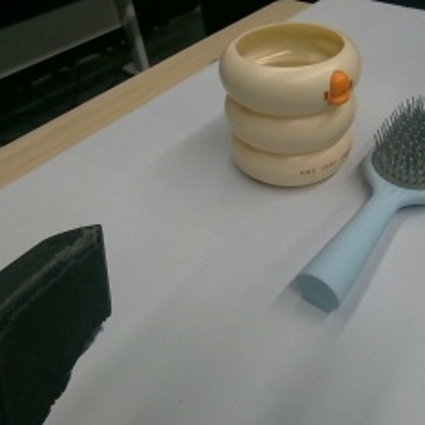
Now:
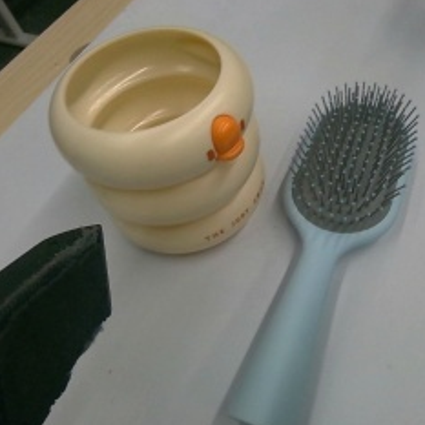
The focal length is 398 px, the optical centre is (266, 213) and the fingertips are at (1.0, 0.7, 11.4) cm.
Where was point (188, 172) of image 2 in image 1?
[306, 107]
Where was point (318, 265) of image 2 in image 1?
[383, 204]
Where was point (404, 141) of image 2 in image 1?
out of view
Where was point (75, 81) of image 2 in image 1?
[243, 43]
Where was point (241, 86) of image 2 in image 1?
[355, 60]
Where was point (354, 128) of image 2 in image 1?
out of view
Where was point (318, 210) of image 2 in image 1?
[390, 170]
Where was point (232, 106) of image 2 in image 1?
[347, 69]
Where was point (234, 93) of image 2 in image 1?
[350, 62]
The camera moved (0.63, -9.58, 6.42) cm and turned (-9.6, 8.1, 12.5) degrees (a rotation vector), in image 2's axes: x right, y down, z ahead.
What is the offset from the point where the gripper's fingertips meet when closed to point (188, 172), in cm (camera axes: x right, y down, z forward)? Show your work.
In image 1: (306, 107)
Lens distortion: small
Corrected for the turn = (306, 107) rotated by (9.6, -8.1, -12.5) degrees = (218, 32)
Parallax in y = 32 - 172 = -140 px
Pixels from centre = 32 - 213 = -181 px
Depth = (focal length × move down - pixels from centre × move ahead) / parallax = (398 × (-9.58) - (-181) × 6.42) / (-140) = (-3812.84 - (-1162.02)) / (-140) = -2650.82 / (-140) = 18.9 cm
Right of the camera = (x - centre x) × depth / focal length = (188 - 266) × 18.9 / 398 = -3.7 cm
Down from the camera = (y - centre y) × depth / focal length = (172 - 213) × 18.9 / 398 = -1.9 cm
From the fingertips = (right, down, depth) - fingertips = (-3.7, -1.9, 18.9) - (1.0, 0.7, 11.4) = (-4.7, -2.6, 7.5) cm
Between the fingers? no
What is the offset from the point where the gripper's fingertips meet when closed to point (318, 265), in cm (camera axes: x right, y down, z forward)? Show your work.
In image 1: (383, 204)
Lens distortion: small
Corrected for the turn = (383, 204) rotated by (9.6, -8.1, -12.5) degrees = (314, 119)
Parallax in y = 119 - 265 = -146 px
Pixels from centre = 119 - 213 = -94 px
Depth = (focal length × move down - pixels from centre × move ahead) / parallax = (398 × (-9.58) - (-94) × 6.42) / (-146) = (-3812.84 - (-603.48)) / (-146) = -3209.36 / (-146) = 22.0 cm
Right of the camera = (x - centre x) × depth / focal length = (318 - 266) × 22.0 / 398 = 2.9 cm
Down from the camera = (y - centre y) × depth / focal length = (265 - 213) × 22.0 / 398 = 2.9 cm
From the fingertips = (right, down, depth) - fingertips = (2.9, 2.9, 22.0) - (1.0, 0.7, 11.4) = (1.9, 2.2, 10.6) cm
Between the fingers? no
